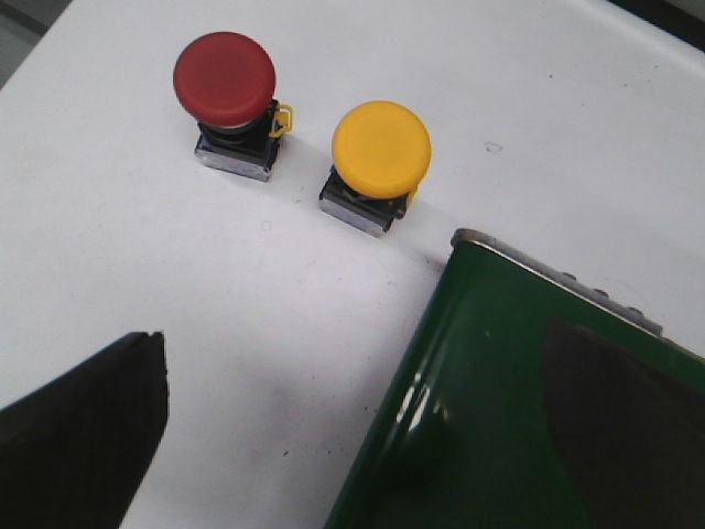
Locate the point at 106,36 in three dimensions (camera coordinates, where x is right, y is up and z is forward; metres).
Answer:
(-0.128, 0.105, 0.282)

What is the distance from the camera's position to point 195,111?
201 millimetres

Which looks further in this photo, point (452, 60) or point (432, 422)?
point (452, 60)

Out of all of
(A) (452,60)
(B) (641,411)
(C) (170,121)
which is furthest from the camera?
(A) (452,60)

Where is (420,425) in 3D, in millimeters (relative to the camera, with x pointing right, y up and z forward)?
(24, -66, 191)

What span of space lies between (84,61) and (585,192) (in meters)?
0.27

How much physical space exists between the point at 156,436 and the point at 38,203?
0.677 ft

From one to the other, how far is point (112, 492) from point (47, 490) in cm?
1.7

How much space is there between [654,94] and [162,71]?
268 mm

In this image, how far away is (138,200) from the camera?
0.27m

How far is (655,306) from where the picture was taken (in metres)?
0.28

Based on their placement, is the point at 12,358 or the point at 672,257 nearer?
the point at 12,358

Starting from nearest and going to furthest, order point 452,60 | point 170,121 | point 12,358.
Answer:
point 12,358, point 170,121, point 452,60

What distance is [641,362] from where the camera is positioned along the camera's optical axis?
8.4cm

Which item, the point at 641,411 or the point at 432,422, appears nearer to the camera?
the point at 641,411

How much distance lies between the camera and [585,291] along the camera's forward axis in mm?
203

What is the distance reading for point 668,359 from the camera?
0.658ft

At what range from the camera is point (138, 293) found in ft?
0.84

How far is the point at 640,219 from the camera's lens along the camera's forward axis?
28.6 cm

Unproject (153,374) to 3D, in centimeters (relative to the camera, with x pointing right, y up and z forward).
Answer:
(-3.6, -2.4, 9.7)

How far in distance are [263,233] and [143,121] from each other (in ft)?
0.27

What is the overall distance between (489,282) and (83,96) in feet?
0.72

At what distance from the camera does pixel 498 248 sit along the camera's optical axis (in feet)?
0.67
